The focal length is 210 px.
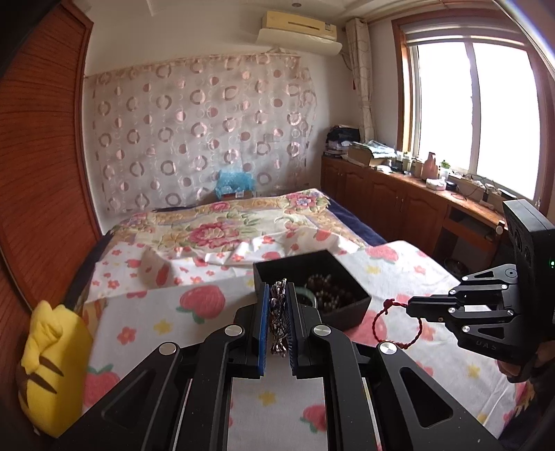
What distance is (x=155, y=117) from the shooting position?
4.858 feet

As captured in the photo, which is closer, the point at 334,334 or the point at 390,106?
the point at 334,334

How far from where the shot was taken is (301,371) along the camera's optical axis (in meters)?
0.065

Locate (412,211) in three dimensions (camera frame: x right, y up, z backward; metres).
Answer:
(0.953, 0.174, -1.281)

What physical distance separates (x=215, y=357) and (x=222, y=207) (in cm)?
134.8

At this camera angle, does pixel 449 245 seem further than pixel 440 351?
Yes

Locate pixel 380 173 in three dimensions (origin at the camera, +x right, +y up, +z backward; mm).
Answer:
(823, 500, -1508)

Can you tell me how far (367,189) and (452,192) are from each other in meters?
0.748

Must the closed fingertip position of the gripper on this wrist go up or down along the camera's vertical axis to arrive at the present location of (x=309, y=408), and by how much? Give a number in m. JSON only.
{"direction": "down", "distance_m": 0.152}

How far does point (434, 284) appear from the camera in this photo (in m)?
0.333

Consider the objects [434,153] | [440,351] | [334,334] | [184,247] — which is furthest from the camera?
[434,153]

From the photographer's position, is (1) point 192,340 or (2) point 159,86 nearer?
(1) point 192,340

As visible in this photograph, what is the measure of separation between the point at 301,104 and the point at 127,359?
229.9 centimetres

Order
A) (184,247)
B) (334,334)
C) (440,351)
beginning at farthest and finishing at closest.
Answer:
(184,247) > (440,351) > (334,334)

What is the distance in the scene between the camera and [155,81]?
1308 mm

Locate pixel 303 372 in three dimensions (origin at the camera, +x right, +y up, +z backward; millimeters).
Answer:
(9, -49, -65)

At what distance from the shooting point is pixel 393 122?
1.624 metres

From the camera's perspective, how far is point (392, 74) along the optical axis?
1.387 metres

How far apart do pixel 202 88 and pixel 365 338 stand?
6.913 feet

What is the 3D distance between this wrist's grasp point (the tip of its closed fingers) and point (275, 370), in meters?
0.154

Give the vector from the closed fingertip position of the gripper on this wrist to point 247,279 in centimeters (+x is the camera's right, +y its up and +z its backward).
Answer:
(-5.1, -4.1, -23.8)

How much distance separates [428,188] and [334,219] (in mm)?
730

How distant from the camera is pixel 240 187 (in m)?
1.991

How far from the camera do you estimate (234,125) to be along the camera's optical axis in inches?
71.11

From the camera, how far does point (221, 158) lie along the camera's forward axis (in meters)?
1.918

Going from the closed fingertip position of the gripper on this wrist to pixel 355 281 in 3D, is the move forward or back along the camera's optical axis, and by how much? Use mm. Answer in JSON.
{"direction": "forward", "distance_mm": 149}

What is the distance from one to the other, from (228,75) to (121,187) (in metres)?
1.474
